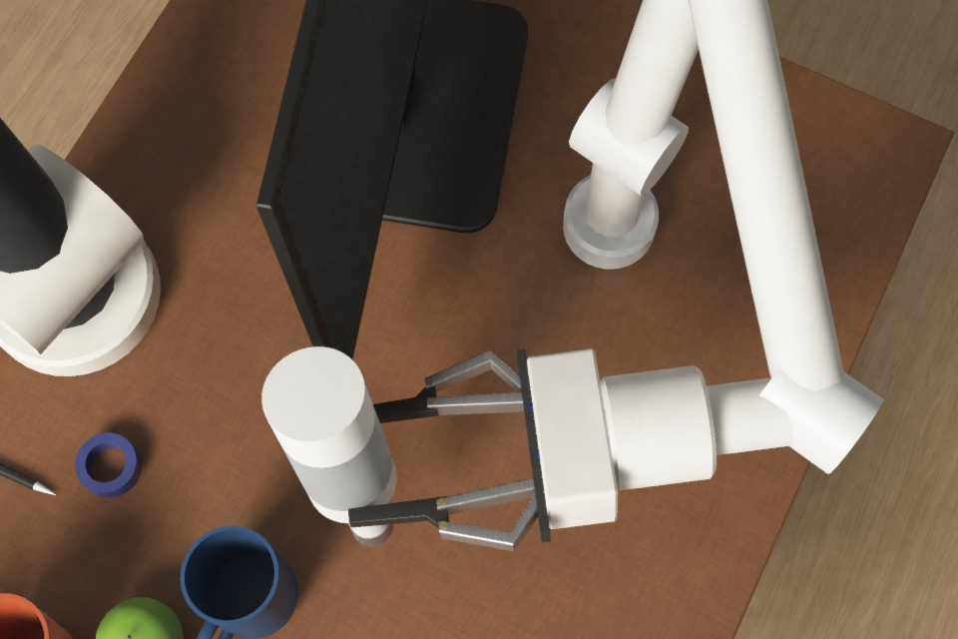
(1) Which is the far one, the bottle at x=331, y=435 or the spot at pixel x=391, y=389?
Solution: The spot at pixel x=391, y=389.
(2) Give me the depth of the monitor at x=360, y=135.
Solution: Roughly 89.7cm.
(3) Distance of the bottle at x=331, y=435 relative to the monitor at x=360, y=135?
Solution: Roughly 22.6cm.
